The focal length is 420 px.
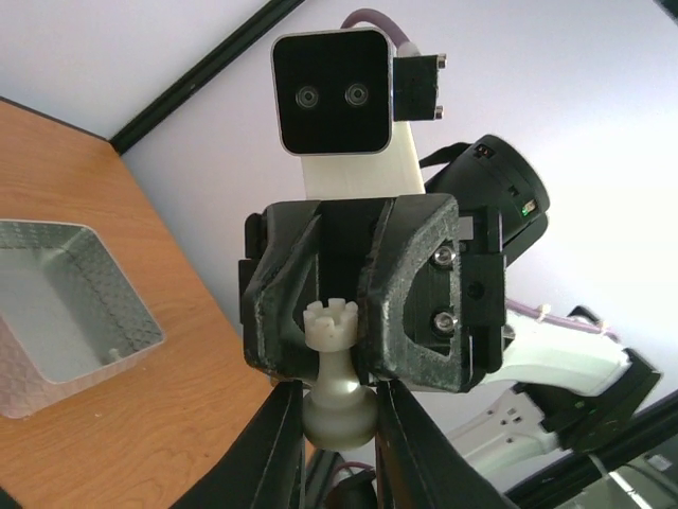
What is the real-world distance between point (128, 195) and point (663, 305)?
0.946m

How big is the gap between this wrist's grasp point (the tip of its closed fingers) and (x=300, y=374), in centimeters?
1.2

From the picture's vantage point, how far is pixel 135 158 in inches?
34.53

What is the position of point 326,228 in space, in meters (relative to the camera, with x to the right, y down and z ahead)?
(-0.003, -0.010, 0.151)

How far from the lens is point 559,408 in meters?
0.402

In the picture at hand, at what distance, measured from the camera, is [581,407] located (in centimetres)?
39.0

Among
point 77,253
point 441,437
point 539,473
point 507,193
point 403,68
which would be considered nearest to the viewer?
point 441,437

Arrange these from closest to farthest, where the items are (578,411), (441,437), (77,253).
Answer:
(441,437) < (578,411) < (77,253)

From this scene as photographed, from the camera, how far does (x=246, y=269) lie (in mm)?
161

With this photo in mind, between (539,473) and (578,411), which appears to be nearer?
(578,411)

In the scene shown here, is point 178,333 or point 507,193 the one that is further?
point 178,333

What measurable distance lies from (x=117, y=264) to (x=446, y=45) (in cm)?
67.2

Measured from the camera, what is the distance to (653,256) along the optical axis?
696mm

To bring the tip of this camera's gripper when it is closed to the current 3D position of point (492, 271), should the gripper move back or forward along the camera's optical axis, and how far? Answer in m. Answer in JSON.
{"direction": "forward", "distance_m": 0.060}

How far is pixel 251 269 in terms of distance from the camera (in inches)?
6.26

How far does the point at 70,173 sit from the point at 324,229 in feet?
2.073

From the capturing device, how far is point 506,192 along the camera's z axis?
0.215m

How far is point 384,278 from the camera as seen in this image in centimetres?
8.3

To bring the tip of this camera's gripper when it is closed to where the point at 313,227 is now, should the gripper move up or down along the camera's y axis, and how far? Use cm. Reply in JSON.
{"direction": "up", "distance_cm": 4.3}

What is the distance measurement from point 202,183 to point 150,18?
0.301 meters

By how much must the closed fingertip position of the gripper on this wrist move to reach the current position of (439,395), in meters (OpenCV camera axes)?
(0.188, 0.219, 0.659)

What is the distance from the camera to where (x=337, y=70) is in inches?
5.60

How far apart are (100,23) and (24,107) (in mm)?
189

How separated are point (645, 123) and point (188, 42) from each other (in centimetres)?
82.6

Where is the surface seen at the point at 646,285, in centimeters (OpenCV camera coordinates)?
(53.0, 5.1, 69.8)

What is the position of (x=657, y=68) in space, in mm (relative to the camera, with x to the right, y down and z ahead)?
(547, -318, 697)

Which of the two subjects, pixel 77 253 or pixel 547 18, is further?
pixel 547 18
